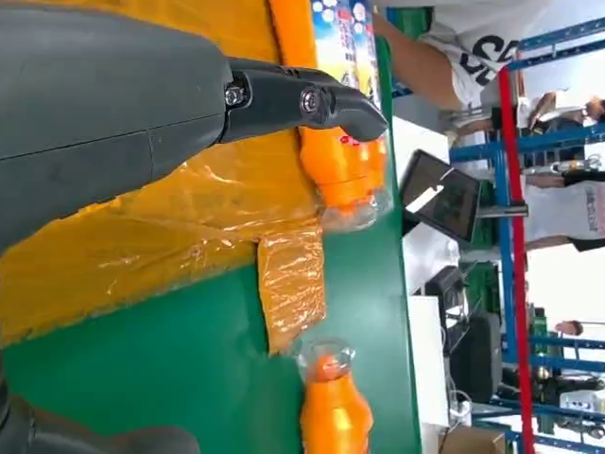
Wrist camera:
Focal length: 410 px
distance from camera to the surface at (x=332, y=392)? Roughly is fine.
The depth is 39 centimetres.

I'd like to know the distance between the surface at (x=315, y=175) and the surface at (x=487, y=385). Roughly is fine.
About 83 centimetres, straight-line.

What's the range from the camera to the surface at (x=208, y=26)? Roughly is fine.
It's roughly 33 centimetres from the lens.

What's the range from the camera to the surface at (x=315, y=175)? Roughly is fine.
It's about 43 centimetres away.

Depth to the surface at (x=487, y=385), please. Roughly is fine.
Around 99 centimetres.

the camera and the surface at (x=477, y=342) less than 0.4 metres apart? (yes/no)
no

